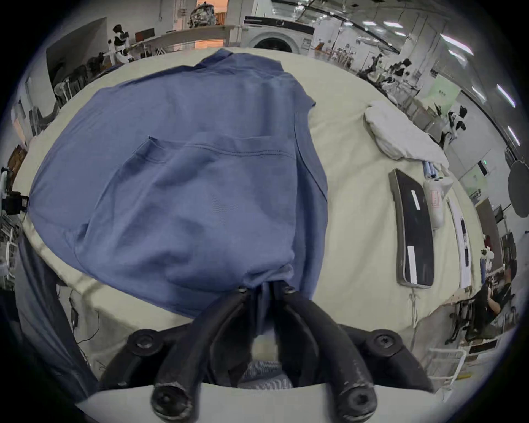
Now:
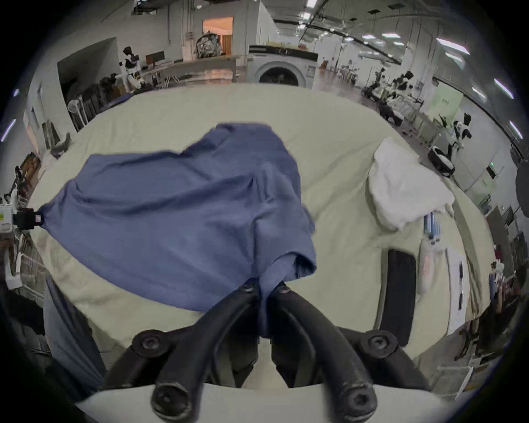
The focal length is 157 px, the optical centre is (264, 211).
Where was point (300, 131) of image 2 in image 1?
[295, 75]
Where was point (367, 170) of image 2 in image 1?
[364, 110]
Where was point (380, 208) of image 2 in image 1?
[380, 134]
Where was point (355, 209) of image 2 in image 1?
[354, 130]
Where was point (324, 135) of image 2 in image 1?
[319, 81]
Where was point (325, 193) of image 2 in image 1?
[322, 113]
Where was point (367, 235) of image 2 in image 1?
[371, 153]
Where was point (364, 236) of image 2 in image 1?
[368, 154]
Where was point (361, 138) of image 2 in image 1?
[355, 92]
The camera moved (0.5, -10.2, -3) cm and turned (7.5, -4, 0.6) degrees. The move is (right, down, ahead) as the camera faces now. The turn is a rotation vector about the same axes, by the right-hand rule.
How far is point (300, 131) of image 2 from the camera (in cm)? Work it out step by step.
Match in image 1: (295, 75)
Lens distortion: too large to triangulate
Estimated depth ≈ 36.6 cm
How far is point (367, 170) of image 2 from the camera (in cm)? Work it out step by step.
Match in image 1: (364, 110)
Lens distortion: too large to triangulate
Estimated depth ≈ 30.2 cm
